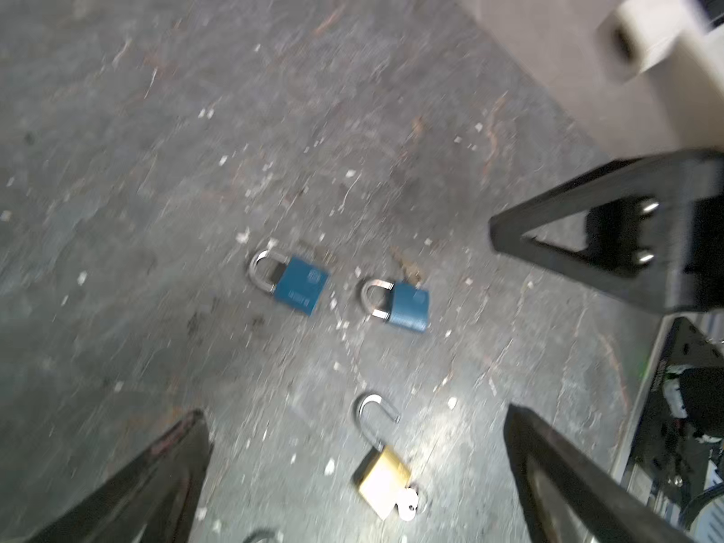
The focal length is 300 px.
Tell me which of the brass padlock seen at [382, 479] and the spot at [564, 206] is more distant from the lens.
My answer is the brass padlock seen at [382, 479].
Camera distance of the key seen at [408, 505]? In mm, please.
Its depth is about 229mm.
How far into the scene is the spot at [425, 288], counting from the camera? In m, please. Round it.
Close to 0.30m.
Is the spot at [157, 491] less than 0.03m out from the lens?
No.
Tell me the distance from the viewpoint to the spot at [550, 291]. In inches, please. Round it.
14in from the camera.
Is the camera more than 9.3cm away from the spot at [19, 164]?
Yes.
